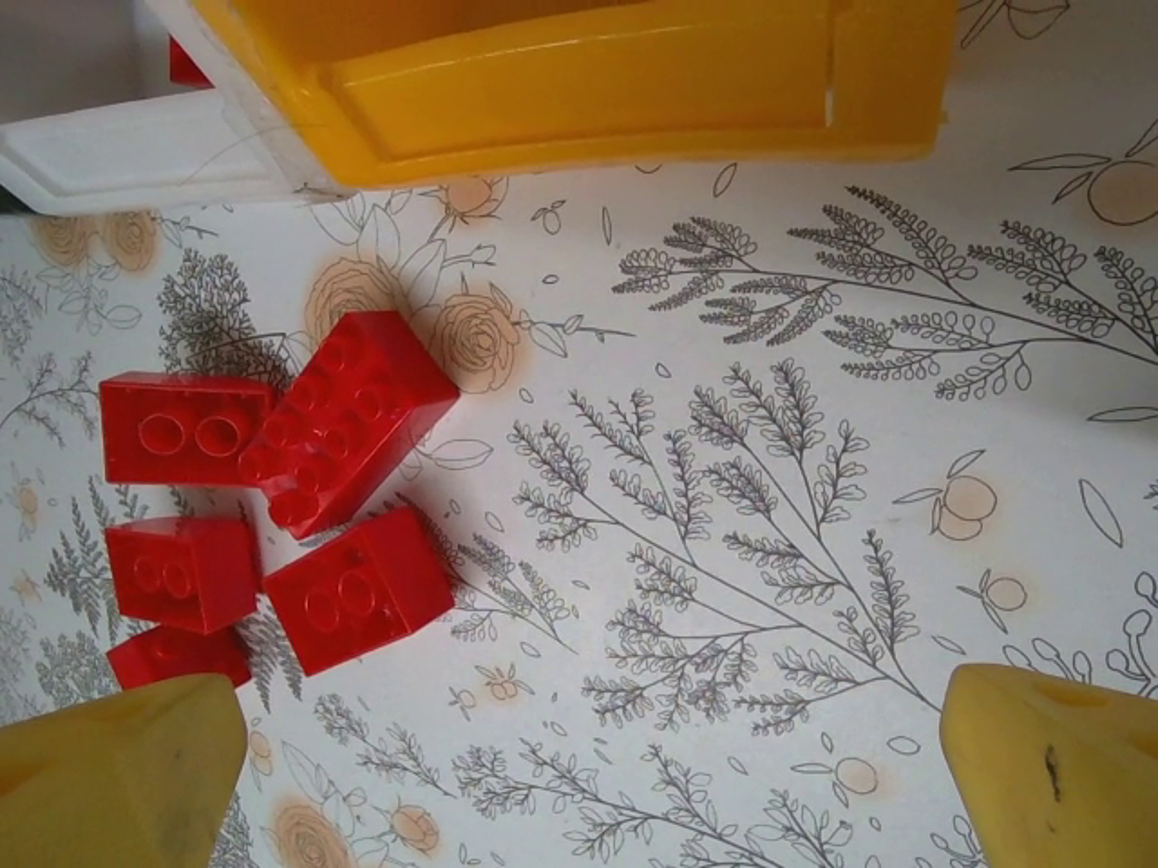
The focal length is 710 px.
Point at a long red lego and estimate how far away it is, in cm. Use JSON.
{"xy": [371, 389], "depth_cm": 17.5}
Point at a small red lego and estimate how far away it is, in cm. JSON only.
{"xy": [375, 583], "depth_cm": 18.7}
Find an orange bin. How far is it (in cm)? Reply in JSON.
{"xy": [404, 91], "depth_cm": 12.8}
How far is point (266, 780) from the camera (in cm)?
26.2
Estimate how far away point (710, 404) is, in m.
0.16
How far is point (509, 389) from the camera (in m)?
0.18
